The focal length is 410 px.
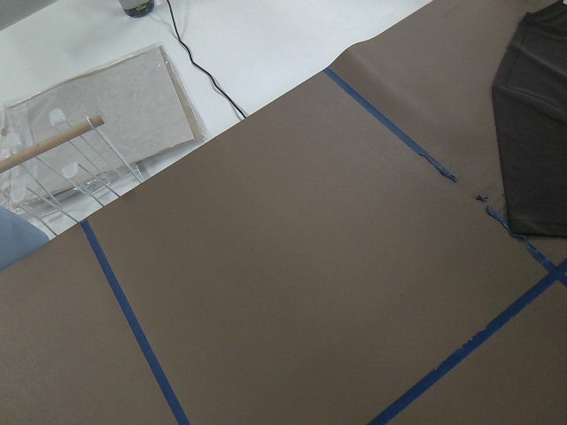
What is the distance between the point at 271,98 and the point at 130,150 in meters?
0.263

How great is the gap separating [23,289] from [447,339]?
50.1 cm

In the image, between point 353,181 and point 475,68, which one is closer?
point 353,181

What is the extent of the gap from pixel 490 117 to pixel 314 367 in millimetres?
386

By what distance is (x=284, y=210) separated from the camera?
514 mm

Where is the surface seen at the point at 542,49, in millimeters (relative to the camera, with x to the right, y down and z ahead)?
(363, -233, 575)

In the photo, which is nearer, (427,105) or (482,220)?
(482,220)

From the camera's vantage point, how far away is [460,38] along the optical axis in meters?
0.607

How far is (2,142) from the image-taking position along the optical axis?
2.497ft

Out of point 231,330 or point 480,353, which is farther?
point 231,330

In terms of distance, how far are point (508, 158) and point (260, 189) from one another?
1.012ft

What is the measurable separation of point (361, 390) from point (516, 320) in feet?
0.570

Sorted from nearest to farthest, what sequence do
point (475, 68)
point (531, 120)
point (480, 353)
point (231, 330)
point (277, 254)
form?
1. point (480, 353)
2. point (231, 330)
3. point (277, 254)
4. point (531, 120)
5. point (475, 68)

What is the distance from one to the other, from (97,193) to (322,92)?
393 mm

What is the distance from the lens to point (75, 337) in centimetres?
47.4

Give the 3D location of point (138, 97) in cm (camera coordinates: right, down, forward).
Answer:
(-27.2, -21.9, 77.1)

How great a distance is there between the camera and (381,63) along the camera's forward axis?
1.982 feet

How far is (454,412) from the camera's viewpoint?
390 millimetres

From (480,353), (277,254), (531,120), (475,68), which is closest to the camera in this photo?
(480,353)

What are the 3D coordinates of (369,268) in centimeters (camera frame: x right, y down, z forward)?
(9.7, 6.1, 46.5)

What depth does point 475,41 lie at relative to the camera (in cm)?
60.0

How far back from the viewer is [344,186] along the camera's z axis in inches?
20.39

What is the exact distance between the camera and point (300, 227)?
50.0cm
